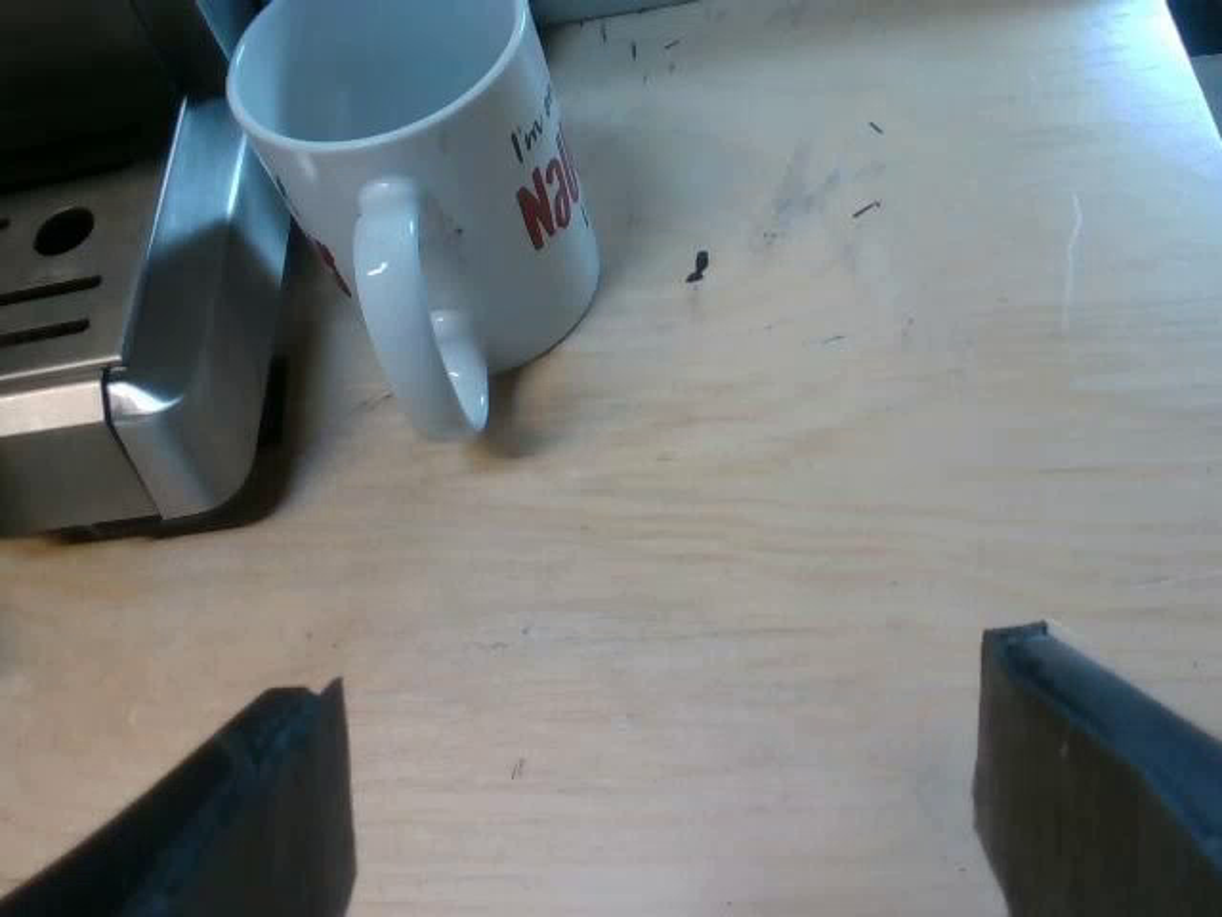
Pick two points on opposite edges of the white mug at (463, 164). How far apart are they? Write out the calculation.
Real size ~ 7.5 cm
Edges: (321, 247), (558, 109)
Apparent size = sqrt((558 - 321)**2 + (247 - 109)**2) = 274 px
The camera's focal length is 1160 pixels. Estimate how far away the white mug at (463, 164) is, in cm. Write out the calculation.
Distance from the camera = focal length * real size / apparent size = 1160 * 7.5 / 274 = 31.8 cm
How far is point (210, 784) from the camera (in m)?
0.09
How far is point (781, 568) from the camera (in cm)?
30.6
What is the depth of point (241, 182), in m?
0.35
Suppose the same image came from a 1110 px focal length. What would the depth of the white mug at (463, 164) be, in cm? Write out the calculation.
Distance from the camera = focal length * real size / apparent size = 1110 * 7.5 / 274 = 30.4 cm
